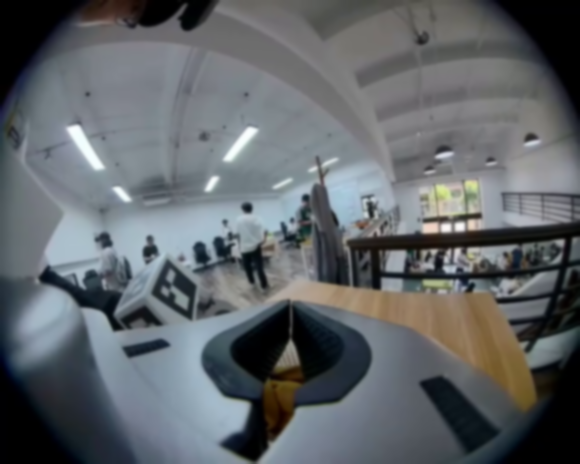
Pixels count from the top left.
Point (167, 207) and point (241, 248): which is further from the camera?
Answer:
point (167, 207)
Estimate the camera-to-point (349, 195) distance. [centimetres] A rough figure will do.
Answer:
483
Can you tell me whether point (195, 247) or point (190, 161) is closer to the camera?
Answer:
point (190, 161)
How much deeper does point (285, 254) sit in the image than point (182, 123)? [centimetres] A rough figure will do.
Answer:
306
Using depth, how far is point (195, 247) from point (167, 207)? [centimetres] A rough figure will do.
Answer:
185
